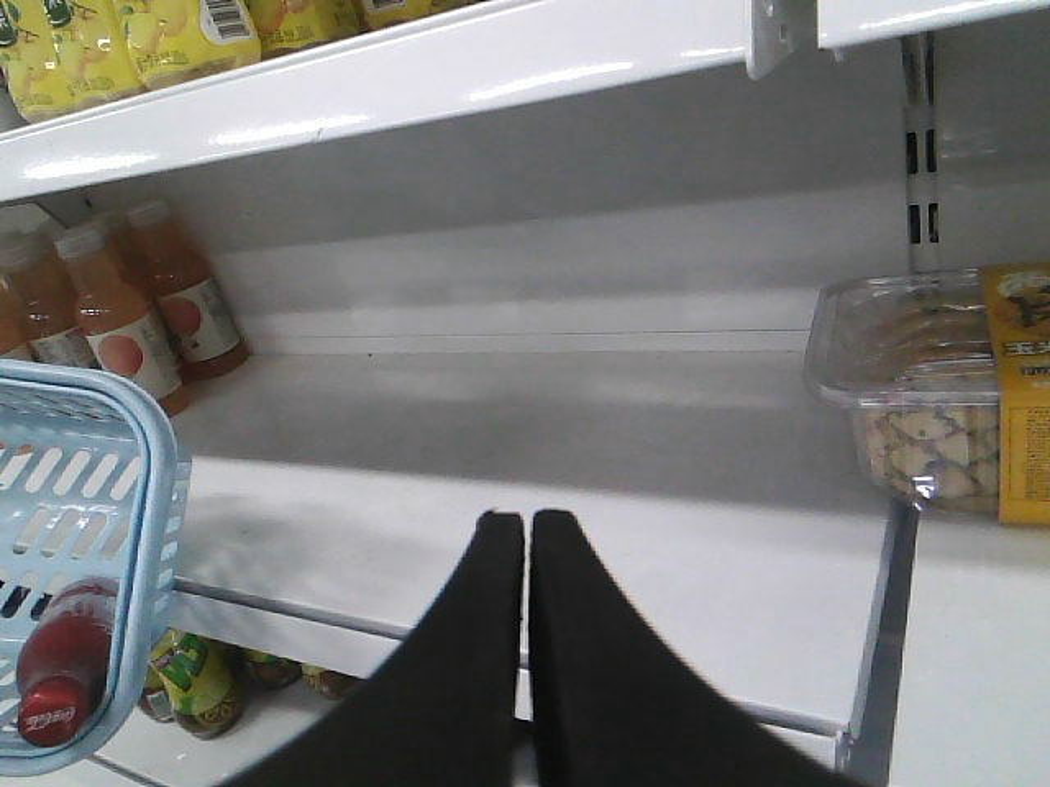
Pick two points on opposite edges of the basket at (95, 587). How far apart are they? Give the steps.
True span: about 19.8 cm
Edges: (95, 371), (95, 750)
Span in the image = 750 - 371 = 379 px
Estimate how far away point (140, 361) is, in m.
0.831
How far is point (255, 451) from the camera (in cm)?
73.9
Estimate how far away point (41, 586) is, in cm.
52.7
